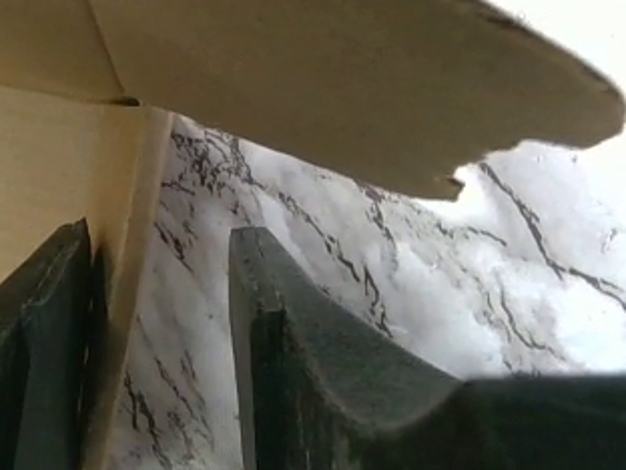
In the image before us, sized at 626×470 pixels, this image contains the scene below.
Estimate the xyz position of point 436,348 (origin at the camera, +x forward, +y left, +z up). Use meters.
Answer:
(0.176, -0.025, -0.023)

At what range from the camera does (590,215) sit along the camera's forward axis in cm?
17.2

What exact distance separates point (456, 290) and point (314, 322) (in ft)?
0.269

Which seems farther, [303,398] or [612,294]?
[612,294]

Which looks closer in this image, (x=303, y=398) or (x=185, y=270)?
(x=303, y=398)

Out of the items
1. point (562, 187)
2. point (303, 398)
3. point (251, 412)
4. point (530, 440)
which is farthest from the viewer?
point (562, 187)

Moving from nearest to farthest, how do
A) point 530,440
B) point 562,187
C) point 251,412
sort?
point 530,440, point 251,412, point 562,187

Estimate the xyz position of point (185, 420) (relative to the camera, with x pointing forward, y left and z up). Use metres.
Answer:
(0.180, 0.029, -0.041)

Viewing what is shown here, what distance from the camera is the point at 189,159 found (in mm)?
176

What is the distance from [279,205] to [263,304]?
0.241 feet

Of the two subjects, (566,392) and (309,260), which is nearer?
(566,392)

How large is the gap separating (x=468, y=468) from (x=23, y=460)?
60 mm

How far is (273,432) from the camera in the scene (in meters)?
0.082

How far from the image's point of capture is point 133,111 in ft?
0.551

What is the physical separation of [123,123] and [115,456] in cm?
7.6

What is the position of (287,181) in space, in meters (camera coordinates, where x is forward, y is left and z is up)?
(0.175, 0.006, 0.012)

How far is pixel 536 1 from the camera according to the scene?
0.169m

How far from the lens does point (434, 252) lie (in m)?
0.174

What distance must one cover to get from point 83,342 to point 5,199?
6.1cm

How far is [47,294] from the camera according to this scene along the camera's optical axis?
0.103 m

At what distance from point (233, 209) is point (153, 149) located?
2.3 cm

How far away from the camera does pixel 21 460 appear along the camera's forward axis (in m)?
0.082

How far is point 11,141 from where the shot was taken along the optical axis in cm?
17.5
